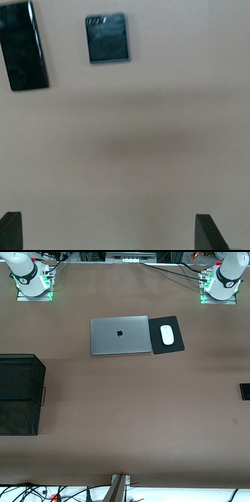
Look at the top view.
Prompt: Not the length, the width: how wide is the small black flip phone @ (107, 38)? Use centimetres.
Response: I'd put it at 6.9 cm.

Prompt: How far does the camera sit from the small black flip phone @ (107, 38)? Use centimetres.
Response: 50.9 cm or so.

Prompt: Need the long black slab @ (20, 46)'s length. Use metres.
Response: Looks like 0.154 m.

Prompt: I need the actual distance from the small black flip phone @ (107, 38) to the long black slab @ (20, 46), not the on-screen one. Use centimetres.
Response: It comes to 15.8 cm.

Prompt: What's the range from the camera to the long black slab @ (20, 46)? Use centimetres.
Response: Depth: 52.3 cm.

